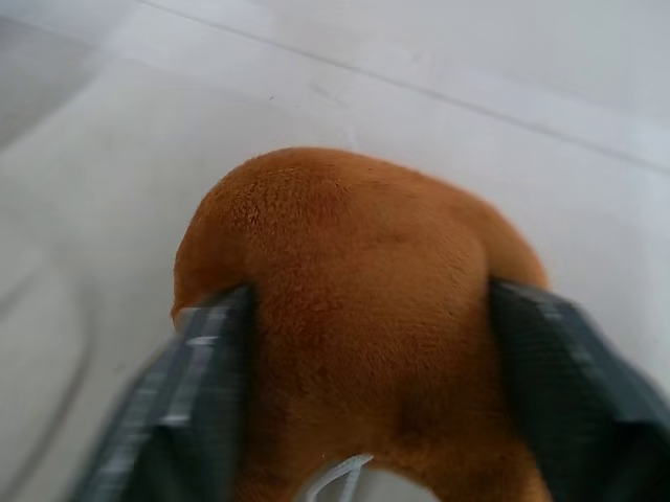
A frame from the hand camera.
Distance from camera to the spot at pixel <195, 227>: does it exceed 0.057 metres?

yep

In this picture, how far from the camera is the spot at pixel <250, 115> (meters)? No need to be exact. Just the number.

0.16

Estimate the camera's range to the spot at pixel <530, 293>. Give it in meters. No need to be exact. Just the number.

0.08

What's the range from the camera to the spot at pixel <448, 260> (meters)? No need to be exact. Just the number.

0.09

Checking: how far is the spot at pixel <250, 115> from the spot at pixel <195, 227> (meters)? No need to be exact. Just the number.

0.08

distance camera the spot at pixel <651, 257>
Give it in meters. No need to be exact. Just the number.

0.14

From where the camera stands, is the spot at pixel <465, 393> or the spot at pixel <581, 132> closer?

spot at pixel <465, 393>

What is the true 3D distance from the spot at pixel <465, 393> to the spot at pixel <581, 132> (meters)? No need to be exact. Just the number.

0.14

